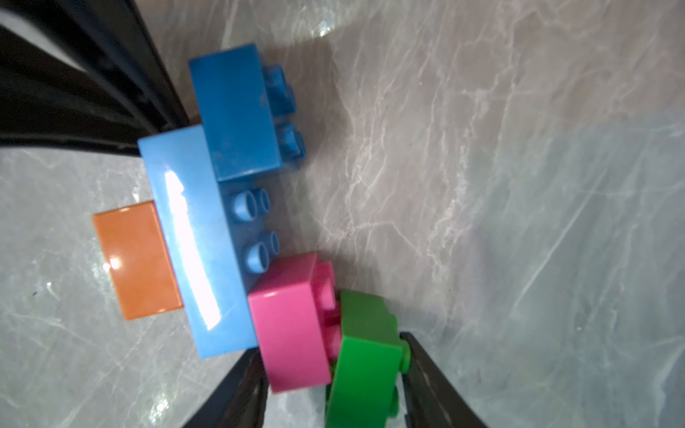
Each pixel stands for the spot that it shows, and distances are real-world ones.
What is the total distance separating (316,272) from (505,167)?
0.284ft

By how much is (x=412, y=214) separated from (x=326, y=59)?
68mm

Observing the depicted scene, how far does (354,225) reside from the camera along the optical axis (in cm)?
10.2

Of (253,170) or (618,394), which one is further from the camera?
(618,394)

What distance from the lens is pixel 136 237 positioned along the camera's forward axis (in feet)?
0.23

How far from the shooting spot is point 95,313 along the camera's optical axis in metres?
0.11

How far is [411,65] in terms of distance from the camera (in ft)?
0.31

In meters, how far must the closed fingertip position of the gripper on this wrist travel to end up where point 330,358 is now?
0.02

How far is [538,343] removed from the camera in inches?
4.23

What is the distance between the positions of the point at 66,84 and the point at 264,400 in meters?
0.11

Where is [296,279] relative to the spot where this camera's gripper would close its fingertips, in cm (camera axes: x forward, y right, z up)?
(-2.0, -1.3, 3.0)

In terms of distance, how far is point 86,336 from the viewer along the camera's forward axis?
0.353ft

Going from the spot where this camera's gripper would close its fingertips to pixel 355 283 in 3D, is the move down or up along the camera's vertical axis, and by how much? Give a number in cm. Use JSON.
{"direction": "up", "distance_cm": 2.1}

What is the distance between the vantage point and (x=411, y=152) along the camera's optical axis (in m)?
0.10

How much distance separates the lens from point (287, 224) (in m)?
0.10

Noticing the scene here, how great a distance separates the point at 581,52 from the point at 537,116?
0.090 ft

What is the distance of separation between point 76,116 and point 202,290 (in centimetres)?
5.9

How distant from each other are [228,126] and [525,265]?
126 millimetres

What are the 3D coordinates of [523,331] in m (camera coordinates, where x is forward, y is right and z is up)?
(0.107, 0.084, -0.051)

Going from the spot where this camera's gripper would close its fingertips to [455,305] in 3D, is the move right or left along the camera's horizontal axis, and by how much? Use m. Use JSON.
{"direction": "right", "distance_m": 0.052}

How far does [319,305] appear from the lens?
0.248ft

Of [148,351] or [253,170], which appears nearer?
[253,170]

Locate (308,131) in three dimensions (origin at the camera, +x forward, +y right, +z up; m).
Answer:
(0.098, -0.011, 0.029)

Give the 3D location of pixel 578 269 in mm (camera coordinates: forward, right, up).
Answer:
(104, 105, -25)

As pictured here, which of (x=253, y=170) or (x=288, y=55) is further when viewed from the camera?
(x=288, y=55)
